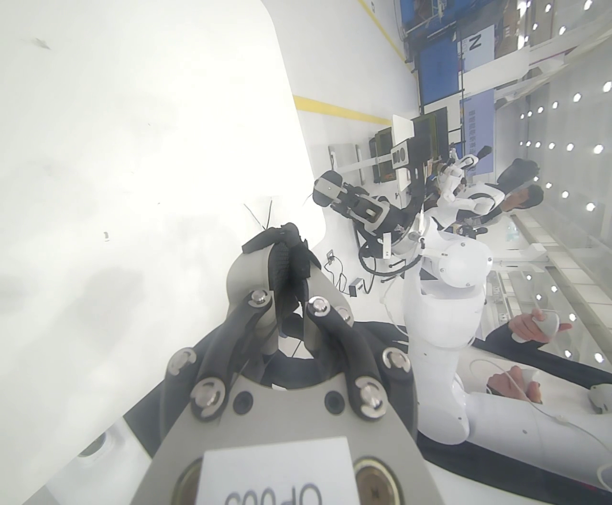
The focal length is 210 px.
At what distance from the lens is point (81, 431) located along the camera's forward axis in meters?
0.240

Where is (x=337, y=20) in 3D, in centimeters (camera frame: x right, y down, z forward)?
(46.3, -248.1, 229.1)

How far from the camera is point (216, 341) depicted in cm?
7.6

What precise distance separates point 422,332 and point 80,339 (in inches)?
19.24

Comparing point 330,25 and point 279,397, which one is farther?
point 330,25

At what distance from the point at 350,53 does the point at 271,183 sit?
3056 millimetres

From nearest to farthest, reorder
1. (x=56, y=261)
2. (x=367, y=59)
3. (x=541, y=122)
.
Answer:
(x=56, y=261) → (x=367, y=59) → (x=541, y=122)

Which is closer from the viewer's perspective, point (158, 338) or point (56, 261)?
point (56, 261)

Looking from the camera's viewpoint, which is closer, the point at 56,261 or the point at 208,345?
the point at 208,345

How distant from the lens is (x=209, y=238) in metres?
0.372

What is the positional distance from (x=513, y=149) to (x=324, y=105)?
5.356m

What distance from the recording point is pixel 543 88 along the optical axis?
4346 mm

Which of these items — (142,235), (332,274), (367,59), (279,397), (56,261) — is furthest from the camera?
(367,59)

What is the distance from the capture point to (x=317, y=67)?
77.37 inches

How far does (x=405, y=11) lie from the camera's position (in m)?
4.309

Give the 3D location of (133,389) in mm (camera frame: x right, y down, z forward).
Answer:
(-211, 182, 279)

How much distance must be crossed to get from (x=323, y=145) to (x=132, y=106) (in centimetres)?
197.7

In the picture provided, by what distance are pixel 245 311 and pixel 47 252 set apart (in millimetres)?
279

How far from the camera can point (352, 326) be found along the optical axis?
0.284ft

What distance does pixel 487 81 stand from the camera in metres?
4.440

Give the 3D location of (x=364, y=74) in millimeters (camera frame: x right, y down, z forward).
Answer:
(947, -2373, 2870)

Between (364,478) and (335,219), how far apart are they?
7.281 ft

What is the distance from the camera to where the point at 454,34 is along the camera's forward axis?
4.321 metres
